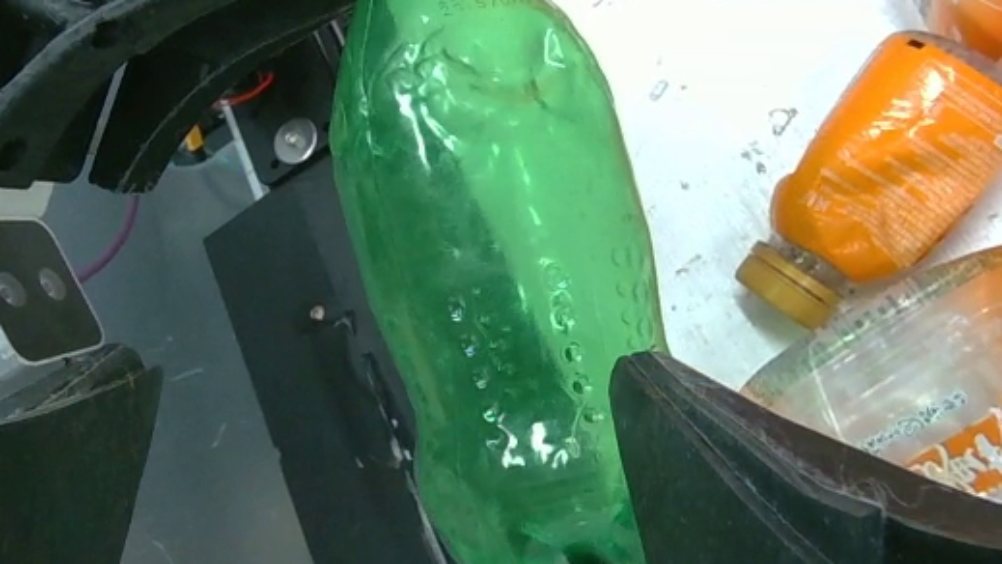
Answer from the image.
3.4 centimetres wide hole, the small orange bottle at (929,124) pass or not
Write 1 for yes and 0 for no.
0
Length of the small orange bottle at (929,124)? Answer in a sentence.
It's about 11.6 centimetres long.
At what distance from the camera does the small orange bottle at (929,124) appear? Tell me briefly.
Close to 30.5 centimetres.
